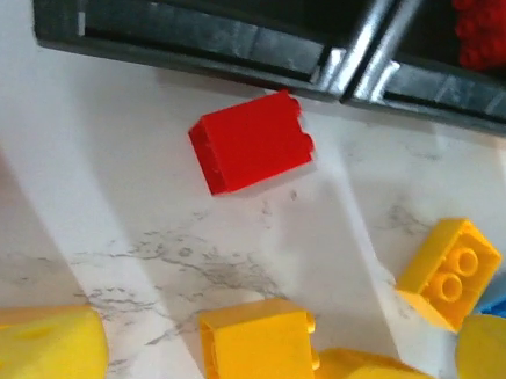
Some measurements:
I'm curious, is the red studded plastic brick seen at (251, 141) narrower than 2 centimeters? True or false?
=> False
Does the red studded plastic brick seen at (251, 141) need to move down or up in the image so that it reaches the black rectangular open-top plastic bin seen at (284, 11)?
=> up
